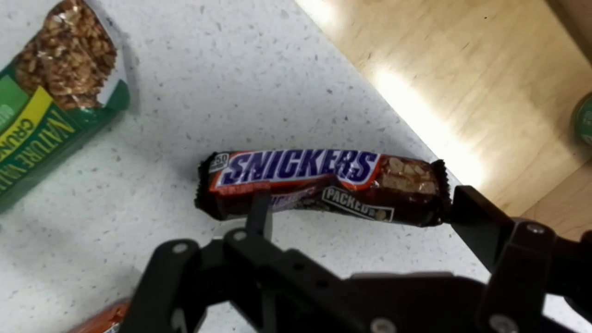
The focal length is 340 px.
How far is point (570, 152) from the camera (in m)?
0.35
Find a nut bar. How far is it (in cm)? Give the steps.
Pixel: (375, 186)
Opposite edges: (200, 182), (449, 190)
Size in the image = √((449 - 200)² + (190 - 182)²) = 249 px
Physical size ≈ 12.2 cm
Distance = focal length × physical size / size in the image = 340 × 12.2 / 249 = 16.7 cm
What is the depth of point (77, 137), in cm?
15.9
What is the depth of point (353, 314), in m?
0.07
